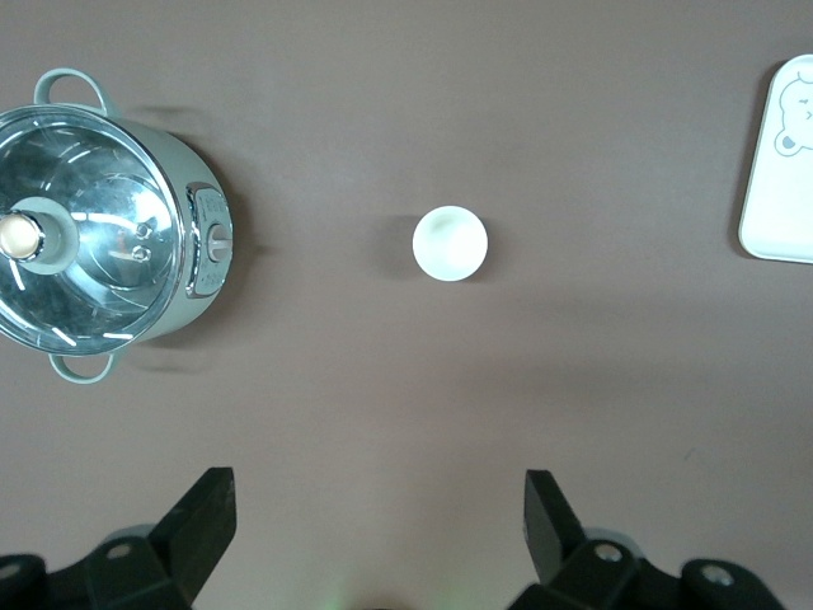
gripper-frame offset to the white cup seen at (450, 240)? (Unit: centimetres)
5.1 centimetres right / 10.4 centimetres up / 36.4 centimetres forward

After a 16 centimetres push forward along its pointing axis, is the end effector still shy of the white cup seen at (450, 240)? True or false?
True

